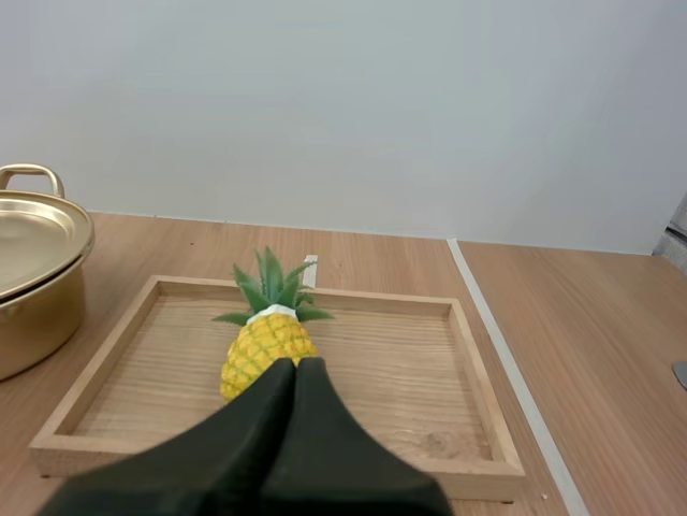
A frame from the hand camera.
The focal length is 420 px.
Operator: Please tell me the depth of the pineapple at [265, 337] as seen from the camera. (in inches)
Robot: It's roughly 9.2 inches from the lens.
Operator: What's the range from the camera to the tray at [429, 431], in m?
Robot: It's about 0.257 meters away.
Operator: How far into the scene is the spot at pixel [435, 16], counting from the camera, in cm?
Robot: 37.5 centimeters.
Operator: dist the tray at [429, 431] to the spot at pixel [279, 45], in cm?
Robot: ~35.3 centimeters
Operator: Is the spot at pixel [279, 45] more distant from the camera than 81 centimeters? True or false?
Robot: false
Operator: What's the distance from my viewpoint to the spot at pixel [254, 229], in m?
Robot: I'd estimate 0.476 meters.
